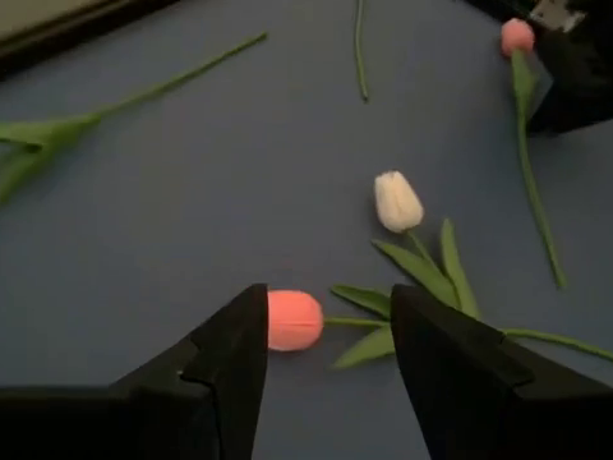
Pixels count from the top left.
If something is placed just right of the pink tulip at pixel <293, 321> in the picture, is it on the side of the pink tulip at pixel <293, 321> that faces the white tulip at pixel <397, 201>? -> yes
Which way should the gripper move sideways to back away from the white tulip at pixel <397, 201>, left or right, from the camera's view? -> left
